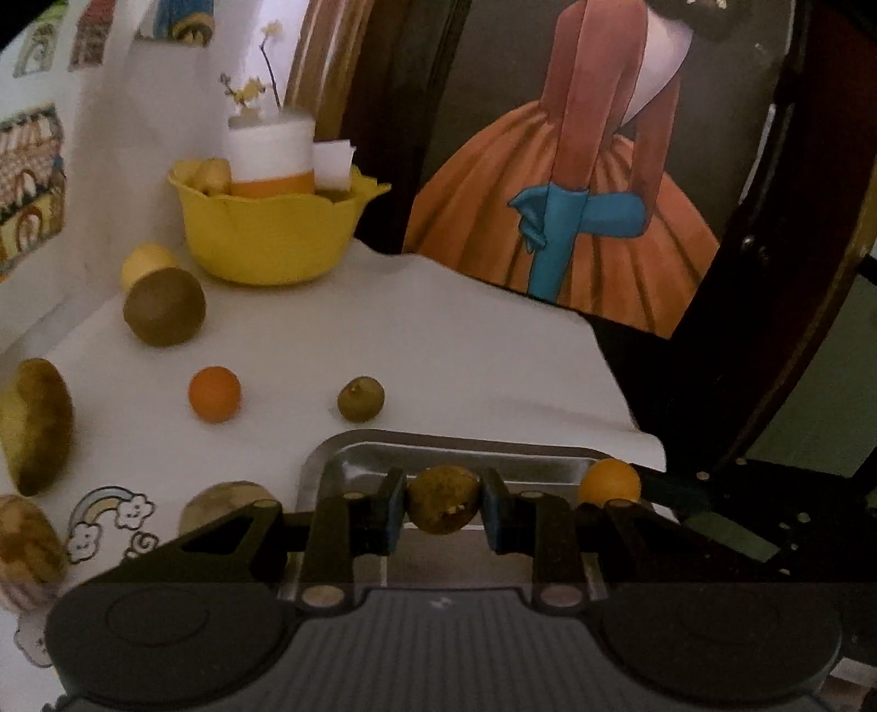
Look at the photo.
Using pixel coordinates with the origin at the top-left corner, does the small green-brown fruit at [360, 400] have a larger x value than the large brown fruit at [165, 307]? yes
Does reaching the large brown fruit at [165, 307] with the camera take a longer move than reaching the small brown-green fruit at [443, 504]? yes
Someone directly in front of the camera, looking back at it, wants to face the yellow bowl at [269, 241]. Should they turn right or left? right
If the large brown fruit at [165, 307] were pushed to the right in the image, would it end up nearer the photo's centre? yes
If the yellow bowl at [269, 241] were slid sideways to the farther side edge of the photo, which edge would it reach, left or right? right
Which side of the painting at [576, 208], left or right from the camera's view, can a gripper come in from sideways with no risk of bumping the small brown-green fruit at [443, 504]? right
